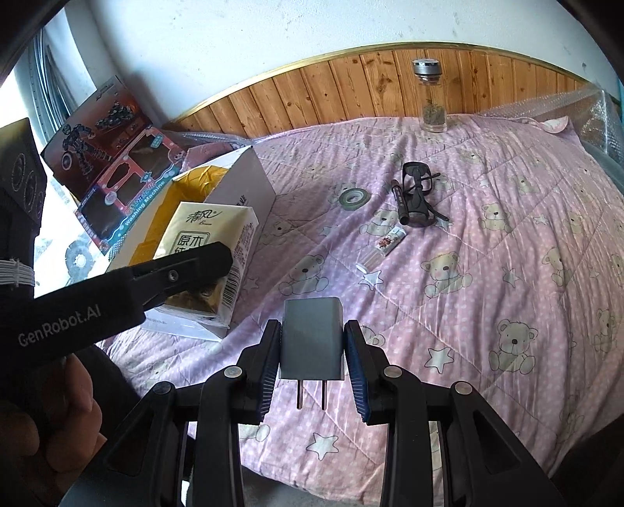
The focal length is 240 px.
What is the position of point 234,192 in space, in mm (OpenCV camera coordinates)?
(-114, -107, 332)

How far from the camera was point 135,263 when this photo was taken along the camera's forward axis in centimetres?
36.4

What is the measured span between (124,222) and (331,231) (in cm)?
74.5

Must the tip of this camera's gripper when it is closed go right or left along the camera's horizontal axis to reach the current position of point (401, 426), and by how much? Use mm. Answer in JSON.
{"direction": "right", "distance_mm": 24}

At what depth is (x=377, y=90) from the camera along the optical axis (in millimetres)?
541

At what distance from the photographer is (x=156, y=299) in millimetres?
83

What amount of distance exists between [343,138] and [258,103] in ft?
1.136

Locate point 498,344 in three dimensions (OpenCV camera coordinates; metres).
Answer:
(0.186, 0.080, 0.176)

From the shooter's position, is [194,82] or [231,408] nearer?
[231,408]

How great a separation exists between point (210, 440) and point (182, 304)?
0.263ft

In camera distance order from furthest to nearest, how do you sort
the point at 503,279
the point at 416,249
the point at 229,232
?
the point at 416,249 > the point at 503,279 > the point at 229,232

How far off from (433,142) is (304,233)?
37.0 cm

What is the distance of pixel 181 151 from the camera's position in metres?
0.724

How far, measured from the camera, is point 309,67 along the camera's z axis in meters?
0.527

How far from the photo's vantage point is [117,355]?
13.14 inches

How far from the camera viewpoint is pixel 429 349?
204mm

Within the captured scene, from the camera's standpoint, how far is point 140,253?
377 millimetres

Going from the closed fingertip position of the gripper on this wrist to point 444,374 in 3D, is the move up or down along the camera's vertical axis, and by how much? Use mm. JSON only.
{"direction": "down", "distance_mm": 66}

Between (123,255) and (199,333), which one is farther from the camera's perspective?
(123,255)

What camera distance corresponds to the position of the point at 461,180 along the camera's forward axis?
334mm

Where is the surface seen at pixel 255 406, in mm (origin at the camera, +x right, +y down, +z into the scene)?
(-19, 47, 68)

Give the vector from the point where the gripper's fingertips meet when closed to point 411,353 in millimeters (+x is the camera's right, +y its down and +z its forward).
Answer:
(95, 50, 79)

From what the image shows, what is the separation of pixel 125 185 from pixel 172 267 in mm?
896

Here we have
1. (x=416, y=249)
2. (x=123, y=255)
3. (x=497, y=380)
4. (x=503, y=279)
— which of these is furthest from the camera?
(x=123, y=255)

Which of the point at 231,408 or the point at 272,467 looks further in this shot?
the point at 272,467

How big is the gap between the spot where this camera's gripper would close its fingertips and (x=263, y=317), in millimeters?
173
